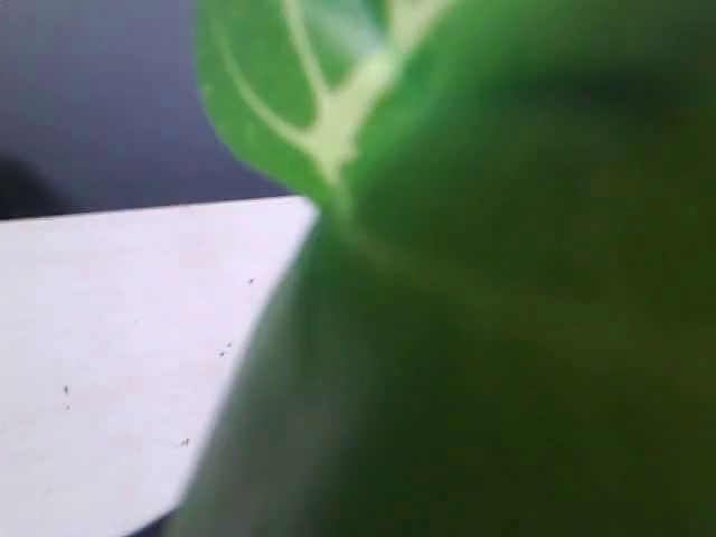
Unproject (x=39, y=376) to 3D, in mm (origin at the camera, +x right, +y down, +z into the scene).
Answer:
(-229, 96, 403)

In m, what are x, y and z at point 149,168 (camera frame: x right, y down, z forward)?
(-0.283, -0.103, 0.756)

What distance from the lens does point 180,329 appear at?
1.458 feet

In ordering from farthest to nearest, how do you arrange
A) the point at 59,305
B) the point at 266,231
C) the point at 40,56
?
the point at 40,56 → the point at 266,231 → the point at 59,305

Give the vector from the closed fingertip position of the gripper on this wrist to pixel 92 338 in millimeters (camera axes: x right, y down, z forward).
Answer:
(-205, 41, 308)

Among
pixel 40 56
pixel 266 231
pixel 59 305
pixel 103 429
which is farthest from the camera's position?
pixel 40 56

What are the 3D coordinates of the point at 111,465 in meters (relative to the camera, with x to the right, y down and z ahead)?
(-0.164, 0.149, 0.373)

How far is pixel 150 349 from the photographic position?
42.9cm

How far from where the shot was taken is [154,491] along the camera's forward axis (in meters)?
0.37

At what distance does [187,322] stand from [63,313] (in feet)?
0.31

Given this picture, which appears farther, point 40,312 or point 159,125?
point 159,125

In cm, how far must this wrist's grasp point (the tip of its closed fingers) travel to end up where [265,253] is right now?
39.8

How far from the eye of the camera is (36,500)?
0.35 meters

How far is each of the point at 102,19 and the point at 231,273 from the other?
13.05 inches

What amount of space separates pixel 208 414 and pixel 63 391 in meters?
0.10

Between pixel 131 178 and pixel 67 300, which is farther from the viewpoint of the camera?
pixel 131 178

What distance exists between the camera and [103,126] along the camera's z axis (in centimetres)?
69.5

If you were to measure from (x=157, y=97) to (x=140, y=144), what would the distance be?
0.08 metres

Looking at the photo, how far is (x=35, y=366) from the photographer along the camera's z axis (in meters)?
0.41

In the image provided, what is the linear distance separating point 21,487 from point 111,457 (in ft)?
0.18

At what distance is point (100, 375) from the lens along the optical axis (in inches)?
16.17

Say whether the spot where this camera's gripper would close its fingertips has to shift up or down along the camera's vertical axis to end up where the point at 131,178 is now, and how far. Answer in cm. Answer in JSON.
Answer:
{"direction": "up", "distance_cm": 12.1}

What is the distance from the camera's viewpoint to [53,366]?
16.10 inches

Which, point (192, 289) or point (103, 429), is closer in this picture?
point (103, 429)

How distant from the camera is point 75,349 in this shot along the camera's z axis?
0.42m

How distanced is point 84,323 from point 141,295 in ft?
0.15
